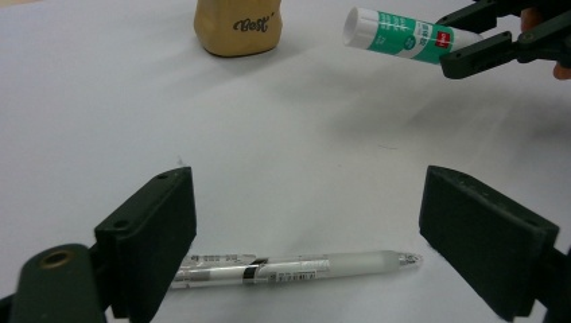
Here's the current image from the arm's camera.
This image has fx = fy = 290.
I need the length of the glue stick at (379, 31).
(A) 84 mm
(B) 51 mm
(A) 84 mm
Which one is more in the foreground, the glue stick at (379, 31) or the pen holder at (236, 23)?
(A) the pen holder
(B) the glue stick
(B) the glue stick
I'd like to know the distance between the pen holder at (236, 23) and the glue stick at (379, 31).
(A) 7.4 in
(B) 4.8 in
(B) 4.8 in
